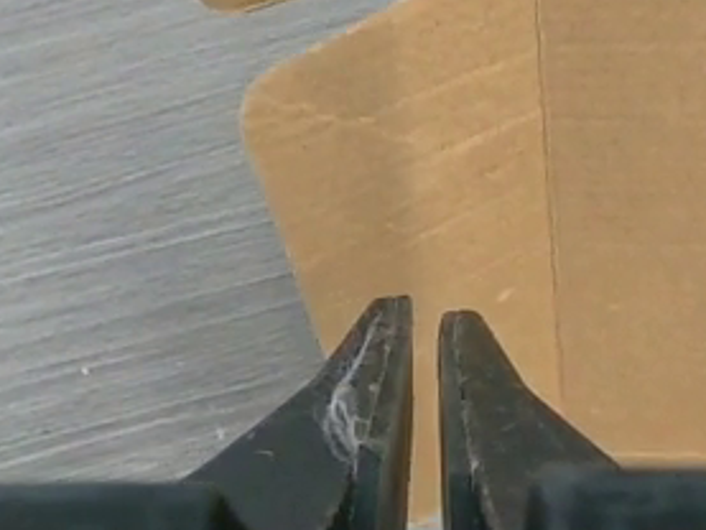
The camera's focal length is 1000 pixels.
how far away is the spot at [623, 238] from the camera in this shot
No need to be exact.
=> 22cm
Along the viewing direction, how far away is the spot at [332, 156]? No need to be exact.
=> 18cm
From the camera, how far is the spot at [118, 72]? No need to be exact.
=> 41cm
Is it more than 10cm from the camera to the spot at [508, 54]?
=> Yes
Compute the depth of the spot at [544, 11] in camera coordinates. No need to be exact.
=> 18cm
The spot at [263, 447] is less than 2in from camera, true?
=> No
